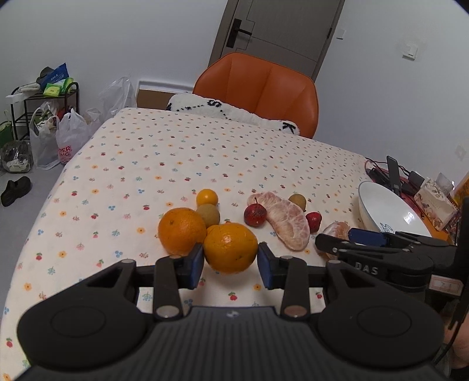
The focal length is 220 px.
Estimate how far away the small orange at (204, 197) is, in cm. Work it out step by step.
Physical size ≈ 2.3 cm
Endpoints: (196, 197), (217, 197)
Apparent size = 217 - 196 = 21 px
Distance from the camera = focal length * physical size / apparent size = 220 * 2.3 / 21 = 24.1 cm
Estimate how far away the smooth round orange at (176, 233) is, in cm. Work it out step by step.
Physical size ≈ 3.9 cm
Endpoints: (162, 245), (199, 215)
Apparent size = sqrt((199 - 162)^2 + (245 - 215)^2) = 48 px
Distance from the camera = focal length * physical size / apparent size = 220 * 3.9 / 48 = 17.9 cm
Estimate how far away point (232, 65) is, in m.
0.733
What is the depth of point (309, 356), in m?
0.041
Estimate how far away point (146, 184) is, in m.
0.244
